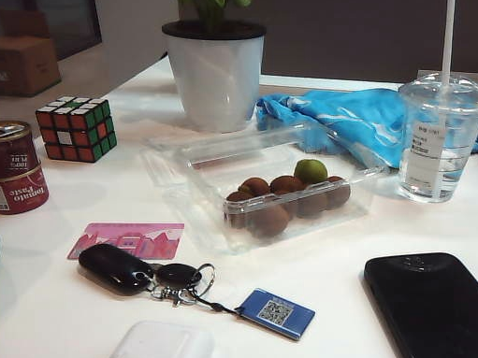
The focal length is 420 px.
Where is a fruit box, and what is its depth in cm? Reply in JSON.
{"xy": [210, 168], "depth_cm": 48.9}
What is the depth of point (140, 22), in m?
1.767
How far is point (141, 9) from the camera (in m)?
1.738
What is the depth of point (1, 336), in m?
0.275
